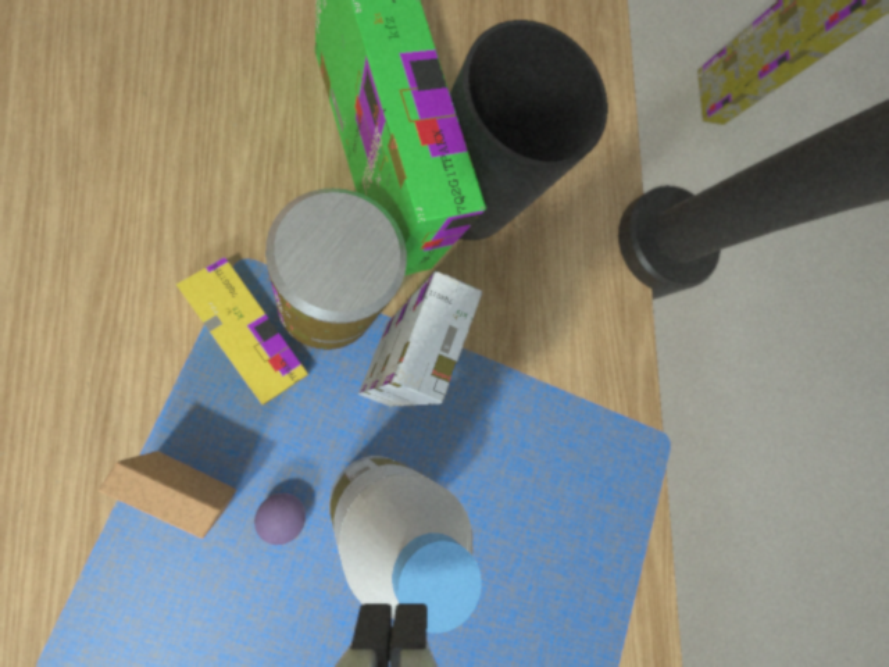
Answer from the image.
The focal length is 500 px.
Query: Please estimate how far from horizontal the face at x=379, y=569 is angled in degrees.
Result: roughly 64°
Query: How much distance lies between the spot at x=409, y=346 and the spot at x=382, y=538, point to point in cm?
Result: roughly 7.9 centimeters
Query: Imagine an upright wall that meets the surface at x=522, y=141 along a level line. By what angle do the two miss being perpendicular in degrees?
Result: roughly 89°
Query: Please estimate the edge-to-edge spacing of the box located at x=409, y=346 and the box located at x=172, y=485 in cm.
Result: roughly 9.6 centimeters
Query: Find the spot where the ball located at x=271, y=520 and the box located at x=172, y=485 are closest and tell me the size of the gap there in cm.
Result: roughly 1.7 centimeters
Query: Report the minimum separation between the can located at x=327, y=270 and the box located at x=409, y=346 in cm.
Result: roughly 1.0 centimeters
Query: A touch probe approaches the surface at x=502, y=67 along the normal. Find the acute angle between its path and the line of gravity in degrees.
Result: roughly 90°
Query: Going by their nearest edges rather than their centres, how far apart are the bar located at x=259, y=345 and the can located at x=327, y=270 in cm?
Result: roughly 0.6 centimeters
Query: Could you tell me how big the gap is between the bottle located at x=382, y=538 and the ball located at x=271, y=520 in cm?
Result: roughly 1.5 centimeters
